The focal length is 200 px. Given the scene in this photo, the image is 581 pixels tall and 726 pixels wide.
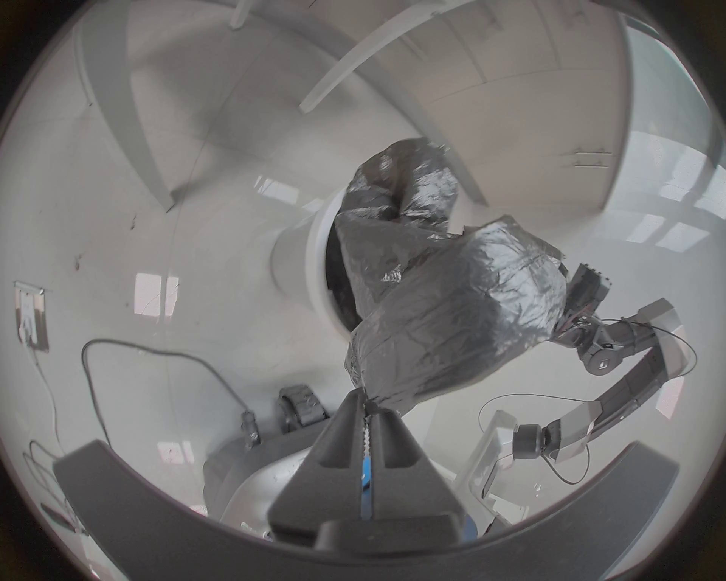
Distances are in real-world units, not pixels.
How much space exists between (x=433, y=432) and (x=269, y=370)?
1330mm

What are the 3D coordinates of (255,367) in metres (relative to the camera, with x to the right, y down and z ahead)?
(-0.228, 0.162, 0.365)

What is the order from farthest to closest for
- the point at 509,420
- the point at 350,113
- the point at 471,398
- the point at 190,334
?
the point at 471,398 > the point at 350,113 > the point at 509,420 > the point at 190,334

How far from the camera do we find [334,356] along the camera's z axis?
0.510m

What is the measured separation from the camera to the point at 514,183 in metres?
0.713

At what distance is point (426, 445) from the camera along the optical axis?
1.161m

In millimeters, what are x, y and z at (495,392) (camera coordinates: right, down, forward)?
(759, 584, 914)

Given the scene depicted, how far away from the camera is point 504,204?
924 mm

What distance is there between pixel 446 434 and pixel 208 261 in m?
1.547

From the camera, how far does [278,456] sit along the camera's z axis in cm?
21.3

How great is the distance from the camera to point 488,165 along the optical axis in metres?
0.678

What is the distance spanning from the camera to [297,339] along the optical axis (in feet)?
1.422

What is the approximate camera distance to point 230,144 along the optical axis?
280 millimetres

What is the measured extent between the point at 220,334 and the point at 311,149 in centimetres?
45.4

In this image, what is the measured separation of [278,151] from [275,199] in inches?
4.42

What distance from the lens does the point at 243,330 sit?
0.349m

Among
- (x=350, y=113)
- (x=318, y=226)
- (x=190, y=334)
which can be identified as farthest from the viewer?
(x=350, y=113)

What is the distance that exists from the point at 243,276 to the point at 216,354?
0.162m

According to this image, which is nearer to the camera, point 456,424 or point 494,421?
point 494,421

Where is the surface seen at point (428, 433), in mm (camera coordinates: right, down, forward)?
(470, 1025, 1180)

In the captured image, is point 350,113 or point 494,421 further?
point 350,113

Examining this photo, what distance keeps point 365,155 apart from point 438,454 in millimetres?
1728

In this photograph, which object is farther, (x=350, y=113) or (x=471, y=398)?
(x=471, y=398)
